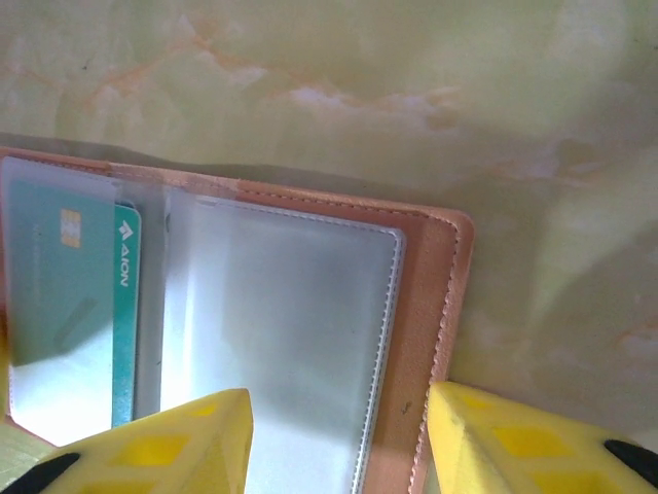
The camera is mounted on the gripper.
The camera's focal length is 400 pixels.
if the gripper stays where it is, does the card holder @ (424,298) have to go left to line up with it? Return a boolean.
True
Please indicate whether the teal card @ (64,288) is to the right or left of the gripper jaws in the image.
Left
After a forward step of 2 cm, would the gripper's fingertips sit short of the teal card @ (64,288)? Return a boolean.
True
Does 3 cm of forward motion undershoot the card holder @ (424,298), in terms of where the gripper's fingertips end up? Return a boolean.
False
